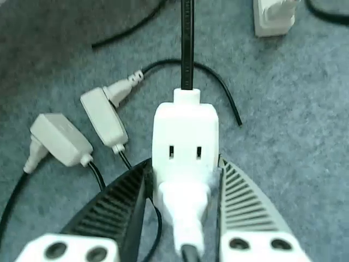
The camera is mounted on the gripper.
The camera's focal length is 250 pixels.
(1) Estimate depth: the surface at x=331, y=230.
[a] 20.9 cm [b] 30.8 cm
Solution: a
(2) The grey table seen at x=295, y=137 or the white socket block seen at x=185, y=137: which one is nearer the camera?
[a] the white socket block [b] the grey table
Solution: a
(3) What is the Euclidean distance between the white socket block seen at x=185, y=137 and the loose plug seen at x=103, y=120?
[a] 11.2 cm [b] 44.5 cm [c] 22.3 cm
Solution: a
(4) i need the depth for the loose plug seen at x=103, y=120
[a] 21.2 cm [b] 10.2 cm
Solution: a
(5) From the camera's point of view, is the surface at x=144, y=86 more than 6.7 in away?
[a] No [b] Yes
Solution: b
